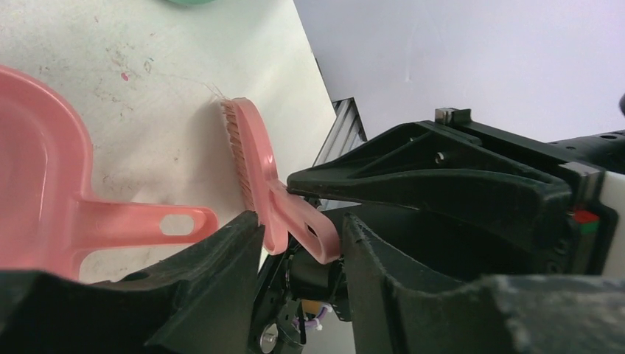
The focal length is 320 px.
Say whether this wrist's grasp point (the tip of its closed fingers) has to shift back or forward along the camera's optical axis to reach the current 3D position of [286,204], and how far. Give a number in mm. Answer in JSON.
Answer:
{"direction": "forward", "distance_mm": 27}

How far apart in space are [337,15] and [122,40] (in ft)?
1.066

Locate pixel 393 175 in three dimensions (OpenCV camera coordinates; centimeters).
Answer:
(3.7, -0.2, 14.0)

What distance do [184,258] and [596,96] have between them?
0.540 metres

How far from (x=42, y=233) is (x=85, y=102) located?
7.9 centimetres

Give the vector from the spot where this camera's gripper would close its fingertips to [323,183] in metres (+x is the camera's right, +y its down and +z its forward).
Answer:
(0.012, -0.016, 0.012)

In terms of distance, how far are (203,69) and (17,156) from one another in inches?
5.84

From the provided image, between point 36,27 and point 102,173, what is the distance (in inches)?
3.34

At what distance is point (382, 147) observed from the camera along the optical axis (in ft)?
0.592

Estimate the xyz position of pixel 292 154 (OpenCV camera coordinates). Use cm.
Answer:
(-2.3, -3.2, 39.1)

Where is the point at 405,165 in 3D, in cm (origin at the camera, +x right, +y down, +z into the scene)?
(4.8, -0.8, 16.2)

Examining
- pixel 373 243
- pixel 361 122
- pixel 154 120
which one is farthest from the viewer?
pixel 361 122

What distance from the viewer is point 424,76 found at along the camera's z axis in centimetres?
47.6

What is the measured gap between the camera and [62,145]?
0.548 ft

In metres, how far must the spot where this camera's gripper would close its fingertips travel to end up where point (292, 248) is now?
0.221

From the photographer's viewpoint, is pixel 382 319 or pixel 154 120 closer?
pixel 382 319

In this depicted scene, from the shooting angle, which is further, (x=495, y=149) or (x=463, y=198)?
(x=495, y=149)

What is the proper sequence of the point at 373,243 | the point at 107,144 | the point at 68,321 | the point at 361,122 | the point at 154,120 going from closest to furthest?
the point at 68,321 → the point at 373,243 → the point at 107,144 → the point at 154,120 → the point at 361,122

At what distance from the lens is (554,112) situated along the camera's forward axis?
44.6 centimetres

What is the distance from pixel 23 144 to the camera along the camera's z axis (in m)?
0.163

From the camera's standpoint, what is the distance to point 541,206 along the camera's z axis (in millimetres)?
96

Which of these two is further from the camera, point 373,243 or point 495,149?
point 495,149

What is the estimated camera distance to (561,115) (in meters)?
0.445

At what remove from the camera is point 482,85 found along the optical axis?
456mm

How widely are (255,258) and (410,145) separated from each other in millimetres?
94

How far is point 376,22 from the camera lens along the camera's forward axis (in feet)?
1.450

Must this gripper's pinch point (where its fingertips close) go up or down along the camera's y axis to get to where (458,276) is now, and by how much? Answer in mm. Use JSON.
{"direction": "down", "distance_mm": 24}
